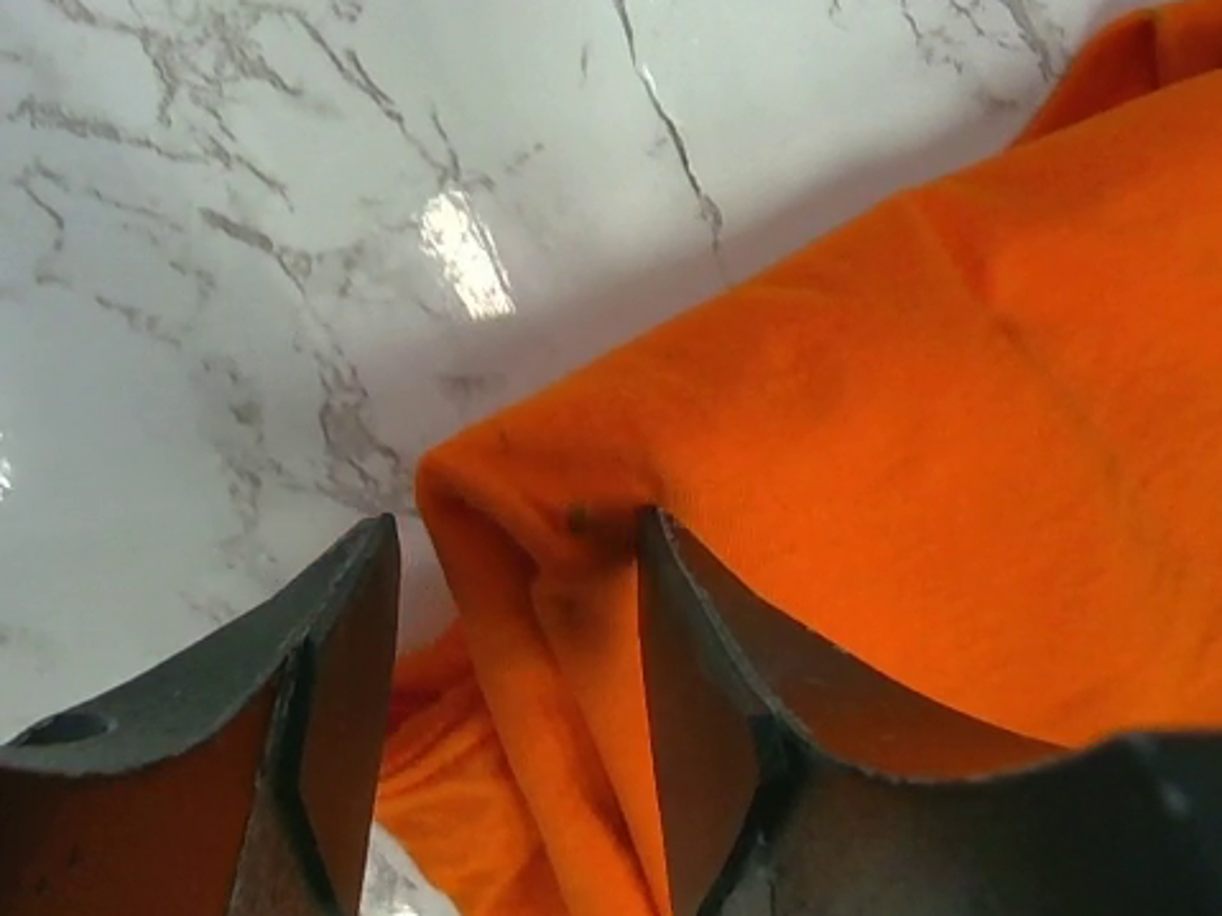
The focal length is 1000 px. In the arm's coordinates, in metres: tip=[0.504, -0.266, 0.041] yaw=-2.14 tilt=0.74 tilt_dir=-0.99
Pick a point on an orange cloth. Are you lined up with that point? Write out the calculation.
Orange cloth: at (1006, 432)
Going straight down, the gripper lands at: (513, 534)
Gap right in the image ≈ 0.087 m
Gap up in the image ≈ 0.011 m
Image right, in the arm's axes = (cos(yaw), sin(yaw)) = (cos(-2.14), sin(-2.14)) = (-0.539, -0.842)
Image up, in the arm's axes = (-sin(yaw), cos(yaw)) = (0.842, -0.539)
Move = gap right · image right + gap up · image up = 0.087 · (-0.539, -0.842) + 0.011 · (0.842, -0.539) = (-0.038, -0.079) m
Goal = tip + move = (0.504, -0.266) + (-0.038, -0.079) = (0.466, -0.345) m
Length of the move = √((-0.038)² + (-0.079)²) = 0.088 m
Lined up (within 0.02 m)? 0.088 ≥ 0.02, so no
